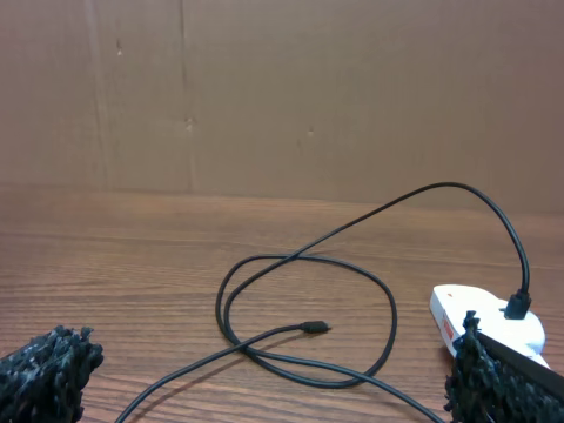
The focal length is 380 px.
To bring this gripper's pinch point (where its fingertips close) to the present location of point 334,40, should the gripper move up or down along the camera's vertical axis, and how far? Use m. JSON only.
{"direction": "up", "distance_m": 0.278}

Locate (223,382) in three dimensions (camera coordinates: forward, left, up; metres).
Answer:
(0.306, 0.047, -0.138)

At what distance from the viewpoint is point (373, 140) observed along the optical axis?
0.60m

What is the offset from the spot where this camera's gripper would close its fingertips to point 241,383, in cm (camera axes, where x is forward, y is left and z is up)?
(21.0, 3.0, -10.4)

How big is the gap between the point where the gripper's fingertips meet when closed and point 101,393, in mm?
261

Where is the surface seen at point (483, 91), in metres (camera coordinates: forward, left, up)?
(0.557, -0.293, 0.176)

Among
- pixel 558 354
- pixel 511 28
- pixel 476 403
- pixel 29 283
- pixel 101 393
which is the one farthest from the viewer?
pixel 511 28

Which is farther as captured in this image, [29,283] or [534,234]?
[534,234]

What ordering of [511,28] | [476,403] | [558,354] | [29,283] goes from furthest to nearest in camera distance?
[511,28] > [29,283] > [558,354] > [476,403]

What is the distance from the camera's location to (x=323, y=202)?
0.63 m

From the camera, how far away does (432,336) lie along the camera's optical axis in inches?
14.18

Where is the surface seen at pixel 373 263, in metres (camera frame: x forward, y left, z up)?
(0.470, -0.111, -0.064)

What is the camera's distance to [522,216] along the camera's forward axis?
0.61 m

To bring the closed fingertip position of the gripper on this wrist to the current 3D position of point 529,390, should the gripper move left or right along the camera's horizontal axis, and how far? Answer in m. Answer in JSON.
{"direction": "right", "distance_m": 0.047}

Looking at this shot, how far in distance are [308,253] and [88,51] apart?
447 mm

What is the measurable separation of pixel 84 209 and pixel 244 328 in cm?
36.5

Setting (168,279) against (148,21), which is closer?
(168,279)

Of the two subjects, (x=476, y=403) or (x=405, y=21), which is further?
(x=405, y=21)

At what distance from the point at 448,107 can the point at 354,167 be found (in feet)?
0.53

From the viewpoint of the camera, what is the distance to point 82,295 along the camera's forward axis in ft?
1.29

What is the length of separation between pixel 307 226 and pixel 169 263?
0.663ft

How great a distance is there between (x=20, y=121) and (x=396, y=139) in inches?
24.07

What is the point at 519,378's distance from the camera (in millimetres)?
73

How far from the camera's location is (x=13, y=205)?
58.3 cm

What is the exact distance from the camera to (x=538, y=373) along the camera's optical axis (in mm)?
71

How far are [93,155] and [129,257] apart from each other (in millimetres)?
264

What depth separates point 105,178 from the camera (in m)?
0.65
